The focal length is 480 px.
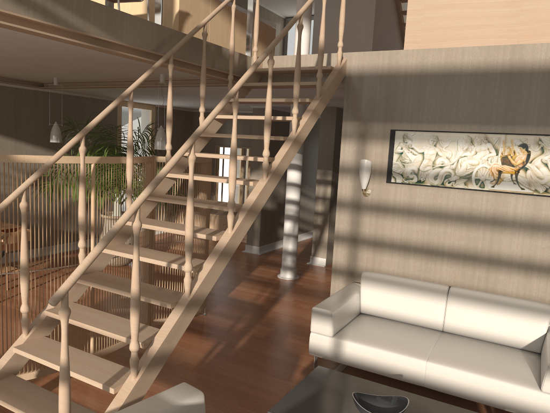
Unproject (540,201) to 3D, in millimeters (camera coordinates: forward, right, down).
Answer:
(3831, 2136, -41)

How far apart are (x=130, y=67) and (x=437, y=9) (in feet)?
9.66

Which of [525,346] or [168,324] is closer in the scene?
[168,324]

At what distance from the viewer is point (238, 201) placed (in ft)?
30.4

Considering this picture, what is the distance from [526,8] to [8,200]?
4.13 meters

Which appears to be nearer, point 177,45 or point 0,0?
point 0,0

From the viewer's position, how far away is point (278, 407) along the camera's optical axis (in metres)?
2.74

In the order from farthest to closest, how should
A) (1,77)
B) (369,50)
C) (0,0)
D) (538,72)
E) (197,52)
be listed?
1. (369,50)
2. (1,77)
3. (197,52)
4. (538,72)
5. (0,0)

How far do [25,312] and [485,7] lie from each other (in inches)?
167

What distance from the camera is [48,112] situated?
22.5ft

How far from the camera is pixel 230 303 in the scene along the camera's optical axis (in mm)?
5391

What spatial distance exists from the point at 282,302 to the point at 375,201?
5.78 feet

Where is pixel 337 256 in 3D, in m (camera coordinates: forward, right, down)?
(4.74, 0.62, 0.49)

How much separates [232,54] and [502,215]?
2804 mm

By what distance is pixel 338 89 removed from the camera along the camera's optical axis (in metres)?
4.93

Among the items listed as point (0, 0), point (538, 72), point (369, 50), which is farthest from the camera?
point (369, 50)

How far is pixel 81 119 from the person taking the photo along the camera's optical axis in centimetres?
734

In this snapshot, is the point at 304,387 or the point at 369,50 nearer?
the point at 304,387

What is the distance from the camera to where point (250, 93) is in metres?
5.83

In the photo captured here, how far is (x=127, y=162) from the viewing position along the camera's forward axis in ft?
11.6

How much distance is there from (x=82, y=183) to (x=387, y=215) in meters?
2.67

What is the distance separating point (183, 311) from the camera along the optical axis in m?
2.78

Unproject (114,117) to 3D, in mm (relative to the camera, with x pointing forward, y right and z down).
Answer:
(7894, -2666, -1473)
